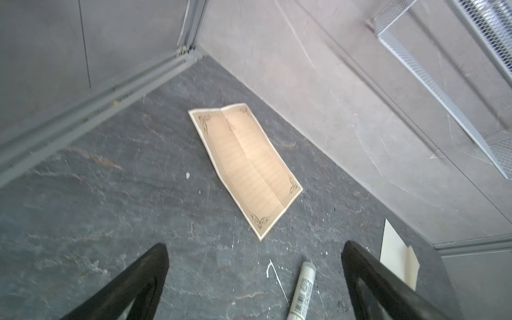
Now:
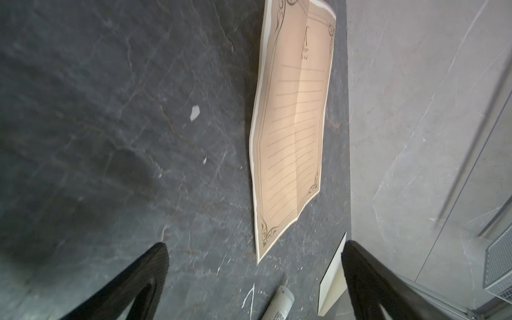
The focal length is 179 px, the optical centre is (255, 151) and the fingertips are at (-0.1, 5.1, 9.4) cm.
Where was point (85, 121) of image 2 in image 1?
[153, 190]
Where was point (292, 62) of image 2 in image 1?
[224, 134]
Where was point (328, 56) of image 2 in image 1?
[250, 120]
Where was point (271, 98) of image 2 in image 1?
[219, 154]
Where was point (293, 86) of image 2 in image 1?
[232, 142]
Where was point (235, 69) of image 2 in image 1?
[199, 152]
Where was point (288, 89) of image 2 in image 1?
[229, 145]
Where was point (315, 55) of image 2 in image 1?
[240, 124]
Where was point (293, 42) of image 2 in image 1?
[219, 128]
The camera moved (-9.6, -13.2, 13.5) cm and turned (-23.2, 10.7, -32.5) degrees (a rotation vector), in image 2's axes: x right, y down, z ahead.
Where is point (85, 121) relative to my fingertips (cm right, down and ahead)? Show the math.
Match in image 1: (153, 190)
Lens distortion: small, but non-square pixels can throw off triangulation
Depth by eye ≈ 8.3 cm
Right of the camera = (x - centre x) · depth / focal length = (85 - 255) · 8.3 / 179 = -7.9 cm
Down from the camera = (y - centre y) · depth / focal length = (121 - 151) · 8.3 / 179 = -1.4 cm
Offset = (right, down, depth) - fingertips = (-7.9, -1.4, 8.3) - (-0.1, 5.1, 9.4) = (-7.8, -6.5, -1.1) cm
Between the fingers? no
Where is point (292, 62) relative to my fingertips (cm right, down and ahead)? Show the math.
Match in image 1: (224, 134)
Lens distortion: small
Without the rotation = (224, 134) rotated by (23.2, -10.7, 32.5) degrees = (222, 26)
Parallax in x = 222 - 292 = -70 px
Pixels from centre = 222 - 255 = -33 px
Depth = (focal length · move right - pixels from centre · move ahead) / parallax = (179 · (-9.6) - (-33) · 13.5) / (-70) = (-1718.4 - (-445.5)) / (-70) = -1272.9 / (-70) = 18.2 cm
Right of the camera ≈ 3.7 cm
Down from the camera ≈ -8.5 cm
Offset = (right, down, depth) - fingertips = (3.7, -8.5, 18.2) - (-0.1, 5.1, 9.4) = (3.8, -13.6, 8.8) cm
Between the fingers? no
